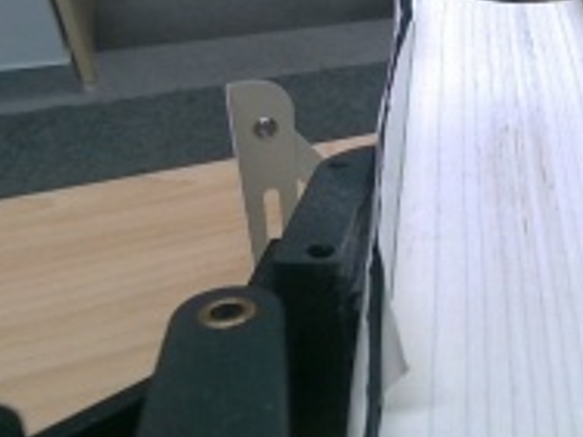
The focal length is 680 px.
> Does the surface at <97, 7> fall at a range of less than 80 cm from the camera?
nope
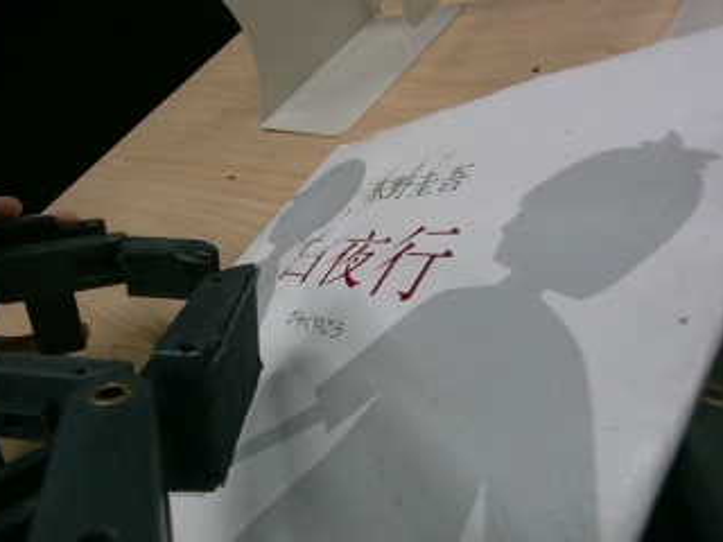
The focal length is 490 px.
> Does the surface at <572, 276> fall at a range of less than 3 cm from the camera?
nope
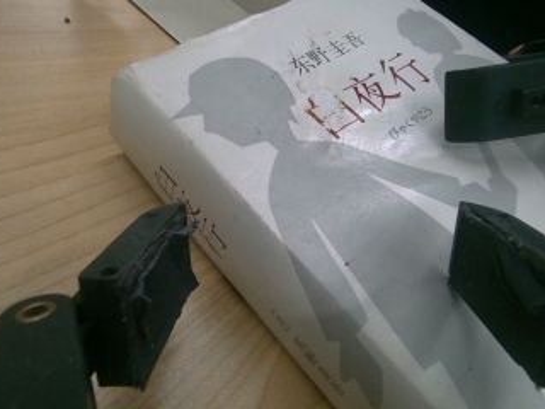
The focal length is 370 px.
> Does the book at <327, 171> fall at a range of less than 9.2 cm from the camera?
nope
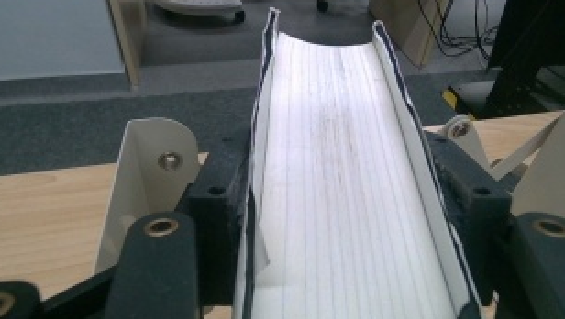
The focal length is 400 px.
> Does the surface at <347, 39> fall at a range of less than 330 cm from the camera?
yep
